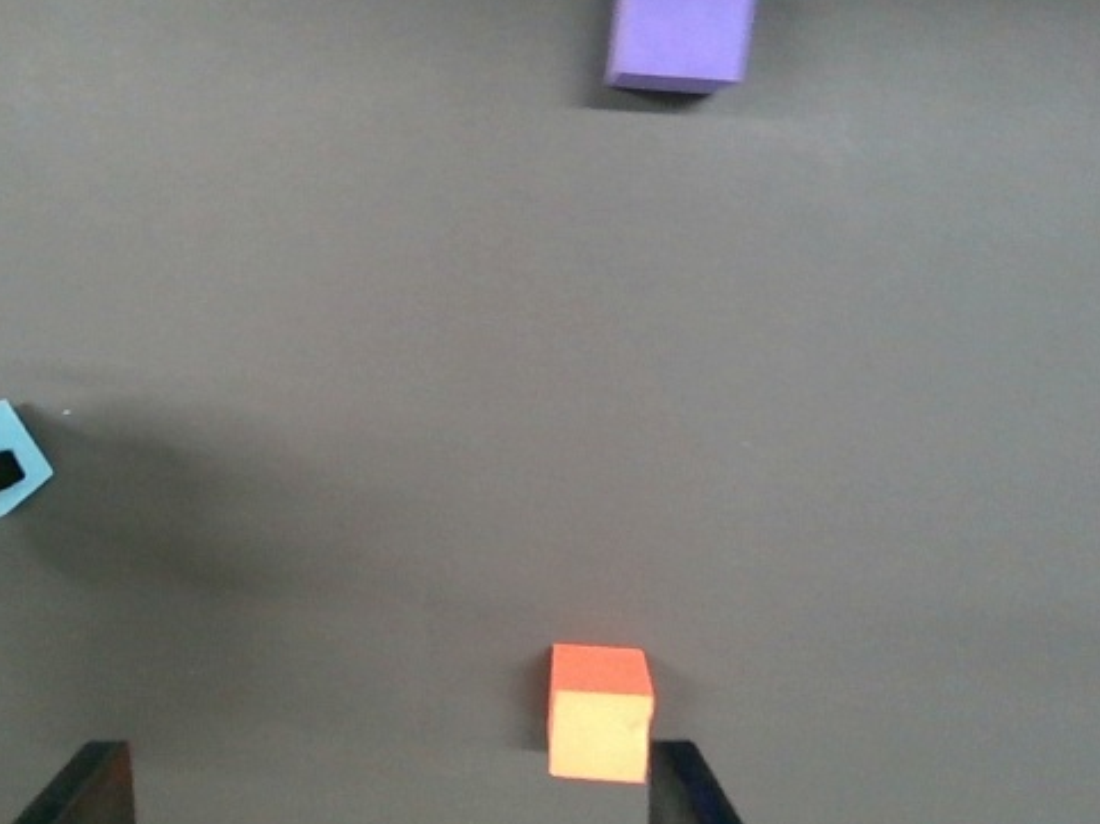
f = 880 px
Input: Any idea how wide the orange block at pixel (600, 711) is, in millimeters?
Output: about 65 mm
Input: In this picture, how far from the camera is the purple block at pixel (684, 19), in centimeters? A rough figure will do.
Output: about 43 cm
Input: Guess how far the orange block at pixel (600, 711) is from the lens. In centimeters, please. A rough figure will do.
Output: about 54 cm
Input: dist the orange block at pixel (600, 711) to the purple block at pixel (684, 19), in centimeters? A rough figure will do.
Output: about 39 cm
